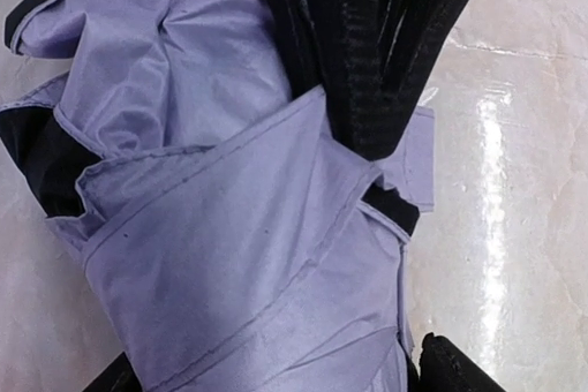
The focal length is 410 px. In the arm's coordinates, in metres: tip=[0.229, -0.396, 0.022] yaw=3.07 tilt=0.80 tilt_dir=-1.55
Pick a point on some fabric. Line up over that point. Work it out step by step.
Fabric: at (248, 264)
Spot straight below the gripper: (288, 362)
Error right in the picture ≈ -0.002 m
Error up in the picture ≈ 0.022 m
Picture right, in the arm's axes = (cos(yaw), sin(yaw)) = (cos(3.07), sin(3.07)) = (-0.997, 0.072)
Picture up, in the arm's axes = (-sin(yaw), cos(yaw)) = (-0.072, -0.997)
Move = error right × picture right + error up × picture up = -0.002 × (-0.997, 0.072) + 0.022 × (-0.072, -0.997) = (0.000, -0.022) m
New position = tip + move = (0.229, -0.396) + (0.000, -0.022) = (0.229, -0.418) m
Length of the move = √(0.000² + (-0.022)²) = 0.022 m
Already lined up (within 0.02 m)? 0.022 ≥ 0.02, so no
